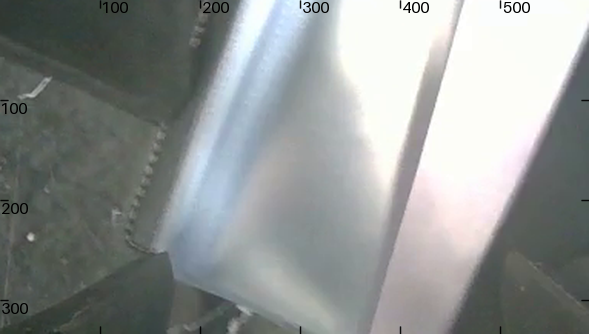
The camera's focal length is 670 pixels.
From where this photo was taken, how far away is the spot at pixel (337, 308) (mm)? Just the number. 147
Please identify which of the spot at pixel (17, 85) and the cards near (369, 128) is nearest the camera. cards near (369, 128)
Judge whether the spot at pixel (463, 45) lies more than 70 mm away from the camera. yep
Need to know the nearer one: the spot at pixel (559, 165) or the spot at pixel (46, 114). spot at pixel (559, 165)
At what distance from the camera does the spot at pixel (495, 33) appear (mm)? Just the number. 140
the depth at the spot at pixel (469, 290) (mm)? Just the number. 150
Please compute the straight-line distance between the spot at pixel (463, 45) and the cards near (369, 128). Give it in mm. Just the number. 27
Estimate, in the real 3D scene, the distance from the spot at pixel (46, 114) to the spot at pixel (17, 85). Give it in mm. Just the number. 11
